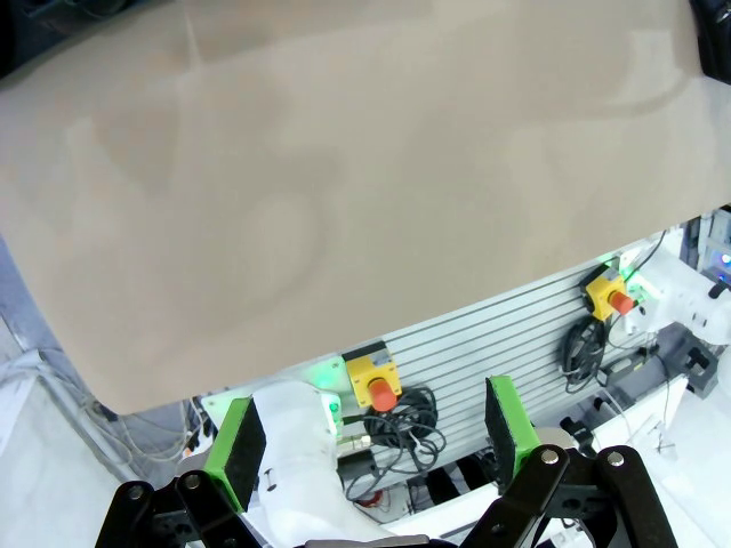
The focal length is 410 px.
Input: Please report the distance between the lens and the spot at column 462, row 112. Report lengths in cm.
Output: About 39.1 centimeters
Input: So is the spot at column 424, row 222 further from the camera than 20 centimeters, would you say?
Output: Yep
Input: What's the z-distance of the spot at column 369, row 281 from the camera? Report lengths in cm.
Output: About 45.2 centimeters
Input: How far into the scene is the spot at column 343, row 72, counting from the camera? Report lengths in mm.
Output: About 343 millimeters
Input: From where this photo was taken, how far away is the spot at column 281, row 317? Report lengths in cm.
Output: About 44.1 centimeters
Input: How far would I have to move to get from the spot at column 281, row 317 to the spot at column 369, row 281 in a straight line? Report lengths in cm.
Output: About 10.4 centimeters
